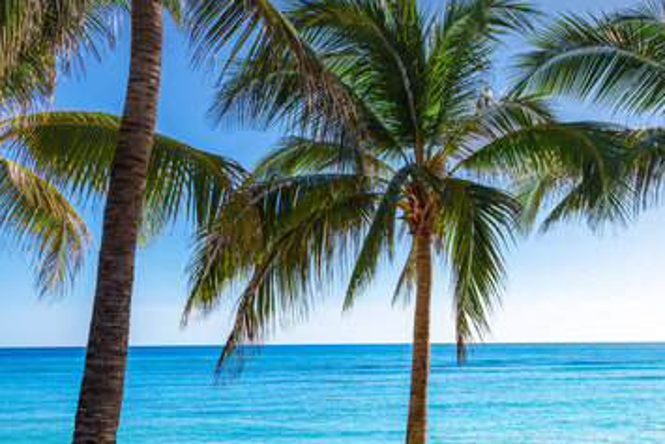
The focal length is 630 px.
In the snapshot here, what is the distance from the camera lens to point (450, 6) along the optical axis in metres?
7.39

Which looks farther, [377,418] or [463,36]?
[377,418]

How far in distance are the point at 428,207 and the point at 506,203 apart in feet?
3.11

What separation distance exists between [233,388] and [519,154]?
129ft

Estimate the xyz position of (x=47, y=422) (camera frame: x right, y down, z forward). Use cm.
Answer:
(-1192, 848, 2688)

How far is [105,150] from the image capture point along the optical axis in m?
6.14

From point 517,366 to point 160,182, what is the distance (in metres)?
67.5

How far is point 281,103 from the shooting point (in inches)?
250

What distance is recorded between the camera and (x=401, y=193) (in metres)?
6.49

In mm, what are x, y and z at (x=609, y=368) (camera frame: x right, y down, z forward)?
(29151, 15333, 63205)

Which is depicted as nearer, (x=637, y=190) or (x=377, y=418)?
(x=637, y=190)

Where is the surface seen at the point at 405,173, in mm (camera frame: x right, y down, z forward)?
(718, -465, 6102)

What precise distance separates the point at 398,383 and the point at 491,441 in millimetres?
30253

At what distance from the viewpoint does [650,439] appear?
1901 centimetres

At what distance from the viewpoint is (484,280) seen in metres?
6.85

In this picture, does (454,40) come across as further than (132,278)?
Yes

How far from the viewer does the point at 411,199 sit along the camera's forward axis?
7101 millimetres

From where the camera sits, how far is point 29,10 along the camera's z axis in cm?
452

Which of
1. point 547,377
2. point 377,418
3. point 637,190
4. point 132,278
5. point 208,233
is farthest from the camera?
point 547,377

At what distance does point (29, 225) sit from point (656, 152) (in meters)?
7.28

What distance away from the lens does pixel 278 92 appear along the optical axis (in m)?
6.23

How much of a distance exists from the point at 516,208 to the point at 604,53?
222 cm

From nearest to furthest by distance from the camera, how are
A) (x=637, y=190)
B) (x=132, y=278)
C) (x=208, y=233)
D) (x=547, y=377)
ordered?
(x=132, y=278) < (x=208, y=233) < (x=637, y=190) < (x=547, y=377)
